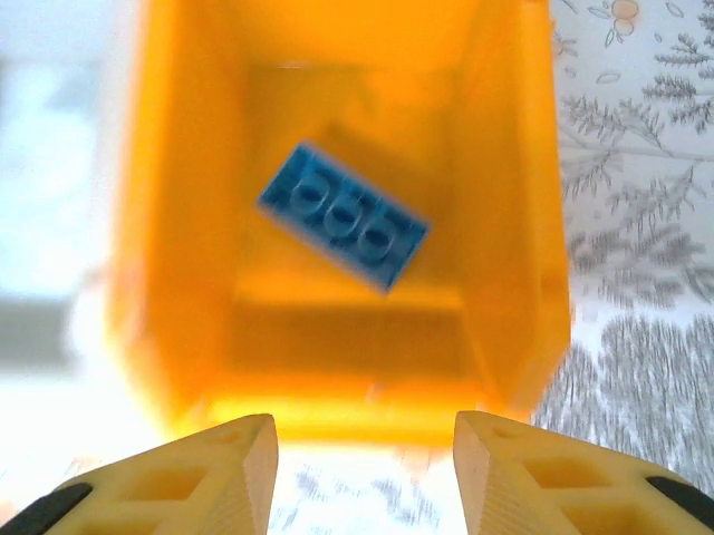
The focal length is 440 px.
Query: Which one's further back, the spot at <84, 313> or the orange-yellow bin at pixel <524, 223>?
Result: The spot at <84, 313>, it's more distant.
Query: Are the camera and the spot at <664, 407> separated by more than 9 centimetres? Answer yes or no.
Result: Yes
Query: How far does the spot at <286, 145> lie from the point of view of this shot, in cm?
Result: It's roughly 20.0 centimetres from the lens.
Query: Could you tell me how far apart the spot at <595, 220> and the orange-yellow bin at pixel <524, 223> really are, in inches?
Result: Roughly 3.7 inches in a straight line.
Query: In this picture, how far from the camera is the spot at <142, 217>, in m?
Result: Approximately 0.116 metres.
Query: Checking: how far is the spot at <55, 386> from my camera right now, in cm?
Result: The depth is 18.6 centimetres.
